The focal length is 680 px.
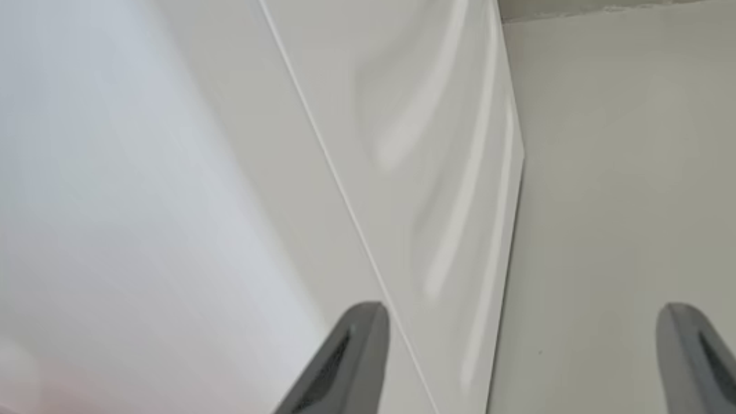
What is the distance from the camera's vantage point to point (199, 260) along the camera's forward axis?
25.7cm

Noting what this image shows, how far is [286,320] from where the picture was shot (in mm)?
273

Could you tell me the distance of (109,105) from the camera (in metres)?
0.21

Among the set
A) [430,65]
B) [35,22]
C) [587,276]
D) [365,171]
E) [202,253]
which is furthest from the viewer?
[587,276]

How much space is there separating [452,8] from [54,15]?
32.2 cm

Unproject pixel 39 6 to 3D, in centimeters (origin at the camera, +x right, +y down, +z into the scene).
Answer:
(-8.5, -5.3, 19.6)

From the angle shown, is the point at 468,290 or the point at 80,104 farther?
the point at 468,290

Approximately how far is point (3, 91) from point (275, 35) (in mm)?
84

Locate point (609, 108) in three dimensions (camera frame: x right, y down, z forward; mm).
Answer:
(288, -119, 774)

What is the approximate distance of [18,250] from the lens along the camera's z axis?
279 mm

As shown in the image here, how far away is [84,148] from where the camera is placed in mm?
230

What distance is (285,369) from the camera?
0.30 metres

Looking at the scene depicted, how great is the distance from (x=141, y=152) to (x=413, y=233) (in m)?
0.18

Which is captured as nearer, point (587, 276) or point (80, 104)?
point (80, 104)

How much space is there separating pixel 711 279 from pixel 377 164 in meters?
0.37

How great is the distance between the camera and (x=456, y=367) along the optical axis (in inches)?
17.52

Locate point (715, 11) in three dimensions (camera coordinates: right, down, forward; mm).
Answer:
(474, -270, 860)

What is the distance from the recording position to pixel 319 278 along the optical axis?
276 millimetres

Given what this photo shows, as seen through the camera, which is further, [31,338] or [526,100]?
[526,100]

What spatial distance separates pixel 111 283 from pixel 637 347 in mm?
408

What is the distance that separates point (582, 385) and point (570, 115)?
37.5 centimetres

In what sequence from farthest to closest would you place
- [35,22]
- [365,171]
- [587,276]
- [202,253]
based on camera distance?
[587,276]
[365,171]
[202,253]
[35,22]

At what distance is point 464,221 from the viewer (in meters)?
0.48
